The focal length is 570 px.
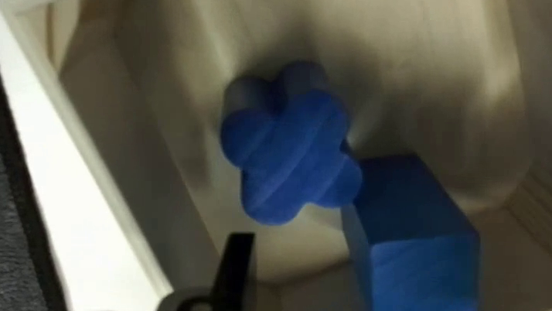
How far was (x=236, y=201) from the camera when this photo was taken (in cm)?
20.8

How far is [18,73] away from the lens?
0.611 ft

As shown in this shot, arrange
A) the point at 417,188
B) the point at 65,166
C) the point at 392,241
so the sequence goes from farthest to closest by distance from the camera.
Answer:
the point at 65,166
the point at 417,188
the point at 392,241

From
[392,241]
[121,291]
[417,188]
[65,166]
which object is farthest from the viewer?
[121,291]

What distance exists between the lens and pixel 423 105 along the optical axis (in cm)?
19.7

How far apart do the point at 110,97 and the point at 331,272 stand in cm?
11.0

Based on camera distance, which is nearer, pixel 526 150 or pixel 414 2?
pixel 414 2

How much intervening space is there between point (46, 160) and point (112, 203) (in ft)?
0.232

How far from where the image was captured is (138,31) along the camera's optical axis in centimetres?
18.2

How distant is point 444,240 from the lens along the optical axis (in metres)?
0.150

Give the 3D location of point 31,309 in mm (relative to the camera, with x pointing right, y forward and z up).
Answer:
(-93, 218, -59)

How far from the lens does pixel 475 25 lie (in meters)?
0.188

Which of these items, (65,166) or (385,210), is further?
(65,166)

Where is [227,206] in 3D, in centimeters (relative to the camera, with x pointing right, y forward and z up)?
(-1.8, 20.9, -1.9)

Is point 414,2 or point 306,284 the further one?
point 306,284

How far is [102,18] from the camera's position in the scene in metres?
0.152

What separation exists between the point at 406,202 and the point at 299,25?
66mm

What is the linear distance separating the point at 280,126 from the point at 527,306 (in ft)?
0.308

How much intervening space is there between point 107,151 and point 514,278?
0.132 meters

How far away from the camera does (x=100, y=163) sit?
0.135 meters

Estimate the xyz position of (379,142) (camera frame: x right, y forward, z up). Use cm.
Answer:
(3.7, 20.2, 0.4)

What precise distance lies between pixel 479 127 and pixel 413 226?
0.211 feet

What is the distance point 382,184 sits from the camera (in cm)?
18.2
